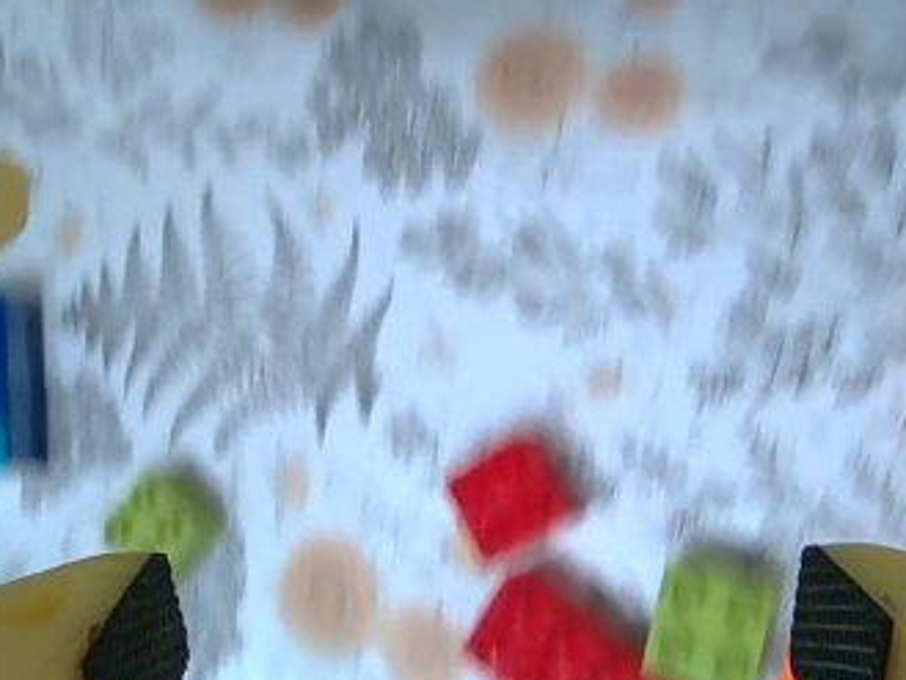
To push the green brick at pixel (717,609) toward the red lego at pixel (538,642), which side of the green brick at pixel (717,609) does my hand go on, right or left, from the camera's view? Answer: right
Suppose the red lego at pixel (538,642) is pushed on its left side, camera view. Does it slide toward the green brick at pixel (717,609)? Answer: yes
